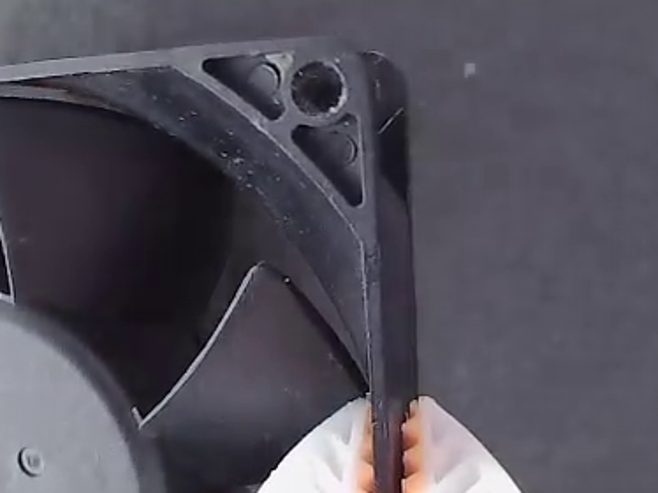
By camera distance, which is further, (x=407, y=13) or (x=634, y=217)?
(x=407, y=13)

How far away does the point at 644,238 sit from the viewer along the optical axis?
0.312 meters

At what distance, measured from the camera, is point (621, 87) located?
0.321 metres

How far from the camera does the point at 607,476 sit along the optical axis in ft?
1.002

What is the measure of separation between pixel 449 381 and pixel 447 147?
0.268 feet

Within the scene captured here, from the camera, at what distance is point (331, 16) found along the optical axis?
0.361 metres

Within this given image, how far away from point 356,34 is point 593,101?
92 mm

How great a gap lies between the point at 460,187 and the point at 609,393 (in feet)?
0.288

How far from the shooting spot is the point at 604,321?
1.025 ft

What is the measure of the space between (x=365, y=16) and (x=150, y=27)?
0.093m

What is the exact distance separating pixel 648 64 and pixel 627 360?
103mm

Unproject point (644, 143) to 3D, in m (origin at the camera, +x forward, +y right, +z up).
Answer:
(0.316, 0.107, 0.036)

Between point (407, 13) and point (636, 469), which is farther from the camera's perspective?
point (407, 13)

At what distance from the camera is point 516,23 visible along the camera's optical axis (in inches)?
13.24

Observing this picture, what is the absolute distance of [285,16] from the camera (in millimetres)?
367

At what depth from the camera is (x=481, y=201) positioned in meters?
0.332

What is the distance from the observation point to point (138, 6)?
392mm

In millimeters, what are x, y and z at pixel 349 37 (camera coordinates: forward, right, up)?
(357, 7, 78)

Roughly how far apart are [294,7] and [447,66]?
67mm

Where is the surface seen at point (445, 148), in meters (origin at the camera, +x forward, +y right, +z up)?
(0.339, 0.041, 0.034)
